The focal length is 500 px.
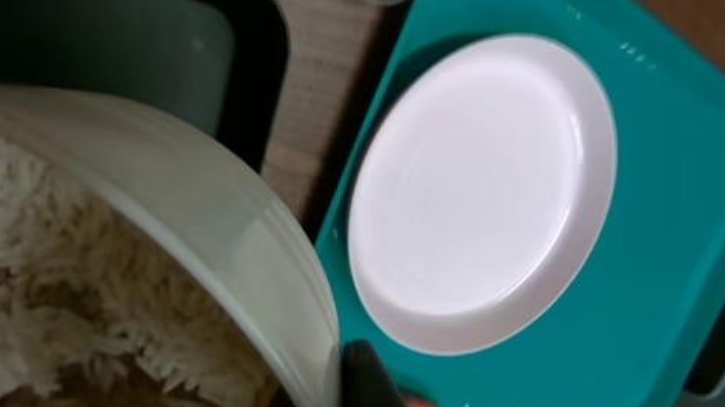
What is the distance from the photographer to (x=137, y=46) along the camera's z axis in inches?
7.63

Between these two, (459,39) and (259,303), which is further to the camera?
(459,39)

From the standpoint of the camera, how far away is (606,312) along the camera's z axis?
1.337ft

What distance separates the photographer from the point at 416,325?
303mm

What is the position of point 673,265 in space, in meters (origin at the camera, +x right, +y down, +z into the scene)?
(0.261, 0.052, 0.431)

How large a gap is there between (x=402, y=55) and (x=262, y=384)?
19.2cm

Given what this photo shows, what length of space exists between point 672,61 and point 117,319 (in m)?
0.376

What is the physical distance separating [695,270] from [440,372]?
27.1 centimetres

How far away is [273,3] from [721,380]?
0.512m

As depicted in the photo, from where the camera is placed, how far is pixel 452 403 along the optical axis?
0.356 m

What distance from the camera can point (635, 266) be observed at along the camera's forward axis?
406 millimetres

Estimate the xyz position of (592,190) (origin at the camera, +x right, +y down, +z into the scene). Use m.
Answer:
(0.146, -0.009, 0.324)

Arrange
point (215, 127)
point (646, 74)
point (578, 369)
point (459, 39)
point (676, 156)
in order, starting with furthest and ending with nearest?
1. point (578, 369)
2. point (676, 156)
3. point (646, 74)
4. point (459, 39)
5. point (215, 127)

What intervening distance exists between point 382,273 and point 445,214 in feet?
0.164

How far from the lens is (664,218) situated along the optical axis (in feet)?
1.323

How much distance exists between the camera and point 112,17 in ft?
0.612

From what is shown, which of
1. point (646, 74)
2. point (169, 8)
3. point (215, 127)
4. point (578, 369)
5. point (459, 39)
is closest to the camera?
point (169, 8)

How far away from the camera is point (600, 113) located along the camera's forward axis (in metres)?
0.301

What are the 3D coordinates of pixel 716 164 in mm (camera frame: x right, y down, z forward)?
(287, -32, 415)

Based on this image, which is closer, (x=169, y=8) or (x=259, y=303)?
(x=259, y=303)

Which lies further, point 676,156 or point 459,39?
point 676,156

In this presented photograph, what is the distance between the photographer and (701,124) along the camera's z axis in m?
0.387

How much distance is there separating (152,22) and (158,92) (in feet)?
0.093
